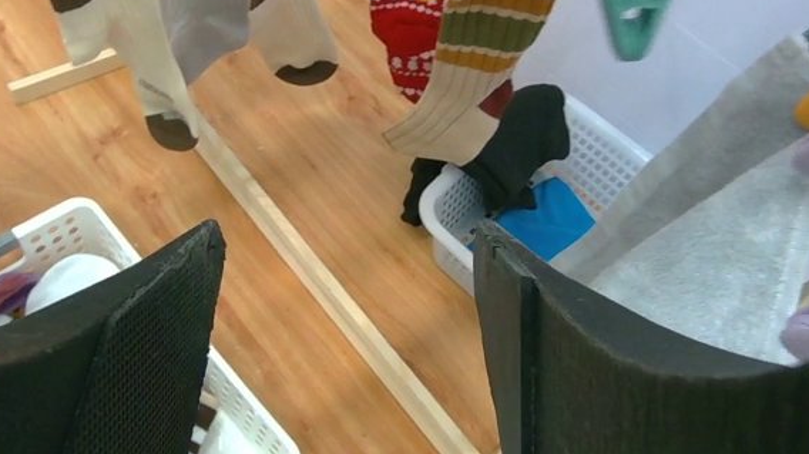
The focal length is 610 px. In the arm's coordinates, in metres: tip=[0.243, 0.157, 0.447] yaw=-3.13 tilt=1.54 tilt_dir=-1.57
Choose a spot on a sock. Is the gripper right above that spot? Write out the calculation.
Sock: pixel (499, 6)
Going straight down, the gripper lands: below the picture
Error right in the picture ≈ 0.114 m
Error up in the picture ≈ 0.252 m
Picture right, in the arm's axes = (cos(yaw), sin(yaw)) = (cos(-3.13), sin(-3.13)) = (-1.000, -0.012)
Picture up, in the arm's axes = (-sin(yaw), cos(yaw)) = (0.012, -1.000)
Move = error right · picture right + error up · picture up = 0.114 · (-1.000, -0.012) + 0.252 · (0.012, -1.000) = (-0.111, -0.253) m
New position = tip + move = (0.243, 0.157) + (-0.111, -0.253) = (0.132, -0.096) m
Length of the move = √((-0.111)² + (-0.253)²) = 0.276 m
Lined up (within 0.02 m)? 0.276 ≥ 0.02, so no
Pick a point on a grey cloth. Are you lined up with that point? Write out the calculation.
Grey cloth: pixel (742, 130)
Going straight down, the gripper lands: below the picture
Error right in the picture ≈ 0.192 m
Error up in the picture ≈ 0.110 m
Picture right, in the arm's axes = (cos(yaw), sin(yaw)) = (cos(-3.13), sin(-3.13)) = (-1.000, -0.012)
Picture up, in the arm's axes = (-sin(yaw), cos(yaw)) = (0.012, -1.000)
Move = error right · picture right + error up · picture up = 0.192 · (-1.000, -0.012) + 0.110 · (0.012, -1.000) = (-0.191, -0.112) m
New position = tip + move = (0.243, 0.157) + (-0.191, -0.112) = (0.052, 0.045) m
Length of the move = √((-0.191)² + (-0.112)²) = 0.221 m
Lined up (within 0.02 m)? 0.221 ≥ 0.02, so no
